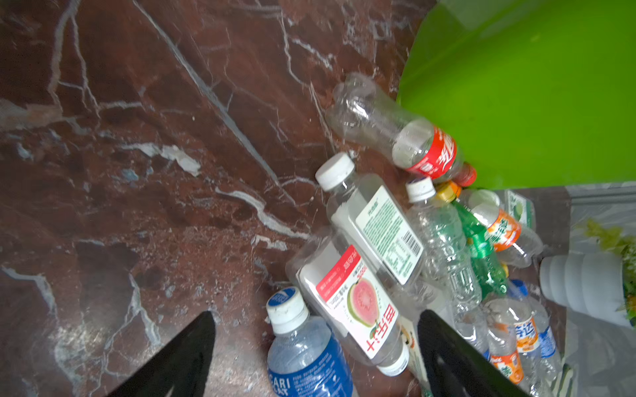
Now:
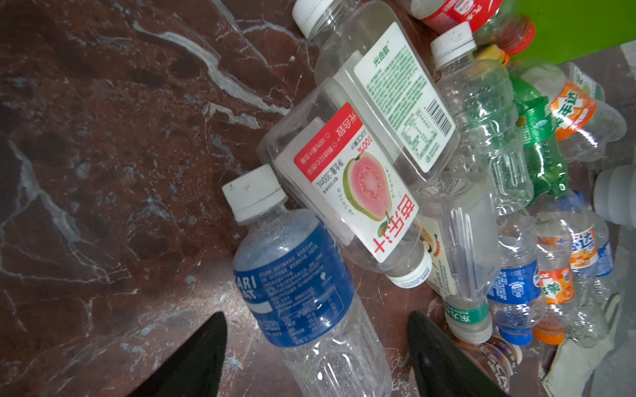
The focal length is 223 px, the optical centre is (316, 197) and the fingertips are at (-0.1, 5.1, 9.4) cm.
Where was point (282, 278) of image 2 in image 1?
[308, 381]
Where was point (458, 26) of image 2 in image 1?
[423, 180]
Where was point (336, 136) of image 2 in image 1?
[343, 269]
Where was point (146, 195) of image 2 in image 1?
[207, 306]
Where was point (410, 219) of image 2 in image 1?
[392, 322]
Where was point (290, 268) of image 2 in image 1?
[314, 374]
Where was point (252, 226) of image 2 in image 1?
[285, 336]
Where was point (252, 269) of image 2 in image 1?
[287, 373]
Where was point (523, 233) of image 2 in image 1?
[476, 327]
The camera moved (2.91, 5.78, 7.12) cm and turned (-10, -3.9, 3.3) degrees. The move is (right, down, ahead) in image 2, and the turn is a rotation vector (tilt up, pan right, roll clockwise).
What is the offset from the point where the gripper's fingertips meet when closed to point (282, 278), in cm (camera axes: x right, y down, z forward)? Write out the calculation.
Match in image 1: (308, 381)
Lens distortion: small
Corrected for the turn = (308, 381) rotated by (10, 3.9, -3.3) degrees = (332, 323)
Parallax in x = 332 - 282 = 50 px
Pixels from centre = 332 - 316 = 16 px
Depth = (focal length * move right - pixels from centre * move ahead) / parallax = (223 * 2.91 - 16 * 7.12) / 50 = (648.93 - 113.92) / 50 = 535.01 / 50 = 10.7 cm
Right of the camera ≈ -1.6 cm
Down from the camera ≈ 3.6 cm
Offset = (right, down, depth) - fingertips = (-1.6, 3.6, 10.7) - (-0.1, 5.1, 9.4) = (-1.5, -1.5, 1.3) cm
If I closed now, would that point be between the fingertips? no
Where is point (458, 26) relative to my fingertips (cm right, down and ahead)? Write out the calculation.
Match in image 1: (423, 180)
Lens distortion: small, but non-square pixels can throw off triangulation
Depth ≈ 18.0 cm
Right of the camera ≈ 11.5 cm
Down from the camera ≈ -12.9 cm
Offset = (right, down, depth) - fingertips = (11.5, -12.9, 18.0) - (-0.1, 5.1, 9.4) = (11.6, -18.0, 8.6) cm
If I closed now, would that point be between the fingertips? no
